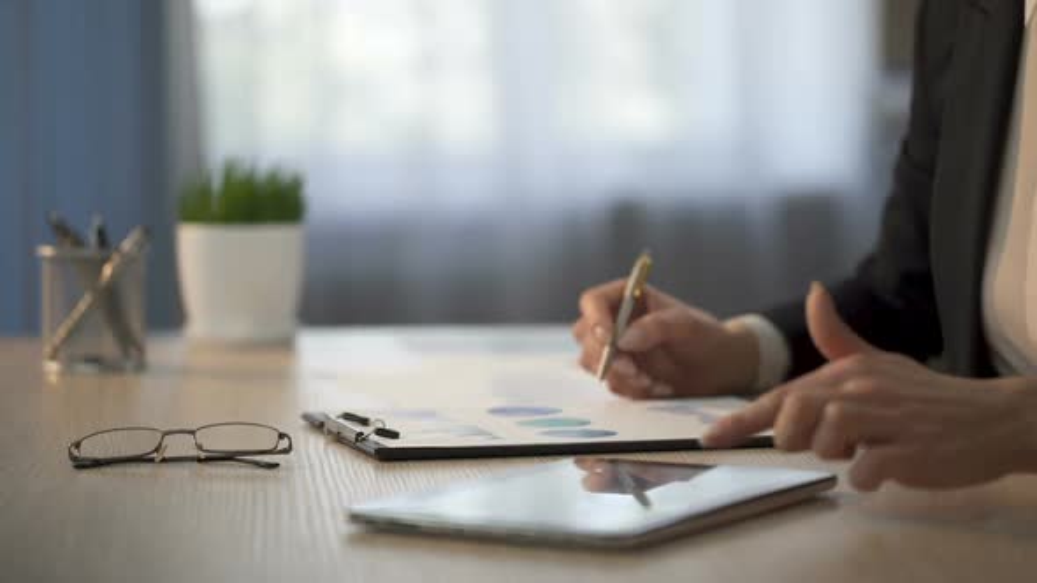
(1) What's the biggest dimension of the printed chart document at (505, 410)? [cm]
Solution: 30 cm
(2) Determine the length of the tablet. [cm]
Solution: 24 cm
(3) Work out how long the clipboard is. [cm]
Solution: 27 cm
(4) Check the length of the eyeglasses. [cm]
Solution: 13 cm
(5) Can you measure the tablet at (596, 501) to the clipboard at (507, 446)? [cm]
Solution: 20 cm
